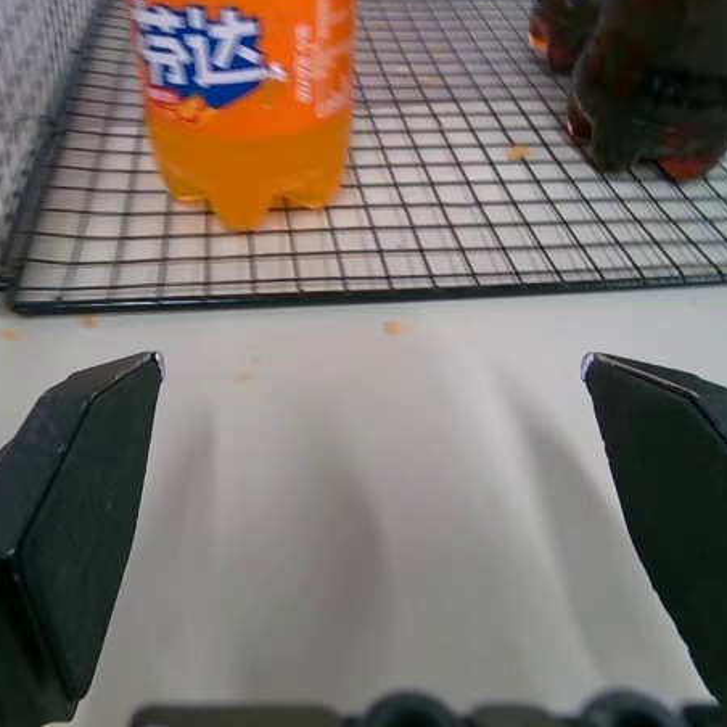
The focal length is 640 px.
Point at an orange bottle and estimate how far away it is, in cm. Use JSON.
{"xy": [243, 36], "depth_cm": 15.3}
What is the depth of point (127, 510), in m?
0.090
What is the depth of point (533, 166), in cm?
23.4
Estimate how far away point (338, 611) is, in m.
0.117
